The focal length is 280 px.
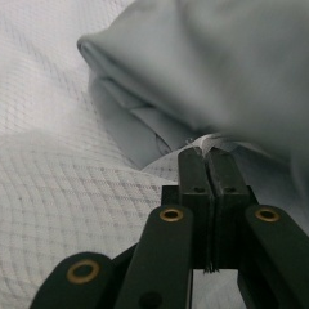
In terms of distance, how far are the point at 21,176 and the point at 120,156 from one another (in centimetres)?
6.2

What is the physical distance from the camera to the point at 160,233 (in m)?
0.064

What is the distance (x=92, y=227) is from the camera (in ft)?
0.530

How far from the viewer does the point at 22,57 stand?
24.6cm

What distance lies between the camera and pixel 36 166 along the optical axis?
0.601 feet

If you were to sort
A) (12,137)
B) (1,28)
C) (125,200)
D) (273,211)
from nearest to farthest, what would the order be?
(273,211) → (125,200) → (12,137) → (1,28)

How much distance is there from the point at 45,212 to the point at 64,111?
0.264ft

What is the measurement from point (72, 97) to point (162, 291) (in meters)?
0.196

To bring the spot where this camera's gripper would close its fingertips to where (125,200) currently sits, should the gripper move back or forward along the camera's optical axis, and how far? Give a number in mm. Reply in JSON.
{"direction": "forward", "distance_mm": 52}

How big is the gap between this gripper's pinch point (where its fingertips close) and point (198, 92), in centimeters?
4.4

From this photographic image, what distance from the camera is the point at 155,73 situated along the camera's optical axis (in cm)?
14.4

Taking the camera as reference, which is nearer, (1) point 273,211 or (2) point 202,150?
(1) point 273,211

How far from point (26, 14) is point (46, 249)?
23.9 cm

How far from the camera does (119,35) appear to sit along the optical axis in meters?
0.159

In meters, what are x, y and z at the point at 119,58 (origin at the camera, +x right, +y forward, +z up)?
(-0.019, 0.156, 0.053)

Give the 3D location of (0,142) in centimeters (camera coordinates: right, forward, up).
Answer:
(-10.2, 19.3, 0.8)

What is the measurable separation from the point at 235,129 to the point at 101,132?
10.7 cm

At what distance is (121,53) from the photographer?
0.505 feet

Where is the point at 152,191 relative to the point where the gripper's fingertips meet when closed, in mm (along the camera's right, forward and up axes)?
(-18, 42, -13)

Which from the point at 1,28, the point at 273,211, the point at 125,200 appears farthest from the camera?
the point at 1,28

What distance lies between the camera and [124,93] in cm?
17.2

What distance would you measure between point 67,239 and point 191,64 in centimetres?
11.4

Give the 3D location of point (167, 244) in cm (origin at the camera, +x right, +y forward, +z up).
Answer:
(0.3, 6.1, -1.9)

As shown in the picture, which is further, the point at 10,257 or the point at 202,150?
the point at 10,257

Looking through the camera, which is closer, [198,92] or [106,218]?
[198,92]

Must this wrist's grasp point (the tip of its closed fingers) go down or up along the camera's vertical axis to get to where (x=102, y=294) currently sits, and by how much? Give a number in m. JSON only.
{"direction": "down", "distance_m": 0.018}

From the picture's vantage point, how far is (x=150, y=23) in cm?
15.0
